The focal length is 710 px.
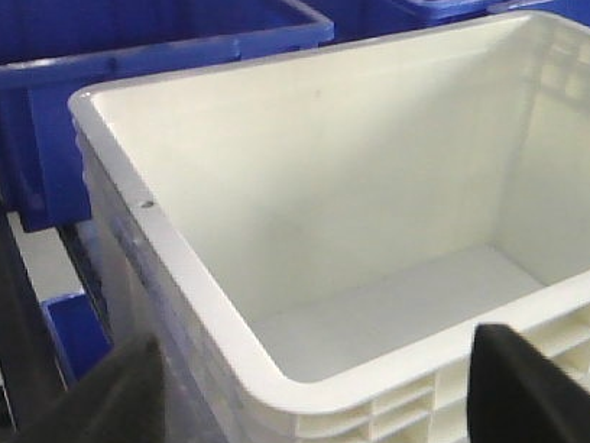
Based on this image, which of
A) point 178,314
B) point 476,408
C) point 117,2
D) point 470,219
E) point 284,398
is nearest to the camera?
point 476,408

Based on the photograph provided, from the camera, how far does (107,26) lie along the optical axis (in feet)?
3.329

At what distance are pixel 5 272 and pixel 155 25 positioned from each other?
1.807 feet

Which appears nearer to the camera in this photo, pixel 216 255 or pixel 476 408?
pixel 476 408

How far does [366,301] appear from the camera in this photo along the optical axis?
23.68 inches

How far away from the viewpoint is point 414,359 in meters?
0.248

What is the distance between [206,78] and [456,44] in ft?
0.639

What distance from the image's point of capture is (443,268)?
63.5cm

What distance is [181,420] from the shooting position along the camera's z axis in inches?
15.10

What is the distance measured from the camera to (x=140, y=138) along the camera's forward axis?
0.449 m

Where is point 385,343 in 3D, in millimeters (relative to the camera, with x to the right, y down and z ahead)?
(69, 95, 554)

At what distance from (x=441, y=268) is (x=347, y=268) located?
0.096 metres

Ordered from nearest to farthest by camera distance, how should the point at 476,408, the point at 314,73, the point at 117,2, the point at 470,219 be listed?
the point at 476,408, the point at 314,73, the point at 470,219, the point at 117,2

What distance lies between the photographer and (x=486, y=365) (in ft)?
0.364

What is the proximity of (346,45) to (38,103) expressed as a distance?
27.6cm

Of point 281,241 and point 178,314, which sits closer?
point 178,314

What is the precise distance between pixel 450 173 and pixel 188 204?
0.227 meters

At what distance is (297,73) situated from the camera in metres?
0.470

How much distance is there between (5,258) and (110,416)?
0.561 metres

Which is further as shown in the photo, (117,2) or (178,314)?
(117,2)

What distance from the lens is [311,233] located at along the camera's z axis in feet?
1.826

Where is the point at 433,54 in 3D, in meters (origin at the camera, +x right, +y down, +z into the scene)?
(0.101, -0.122, 0.518)

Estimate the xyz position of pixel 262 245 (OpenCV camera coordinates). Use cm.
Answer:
(-2.5, 1.8, 54.0)
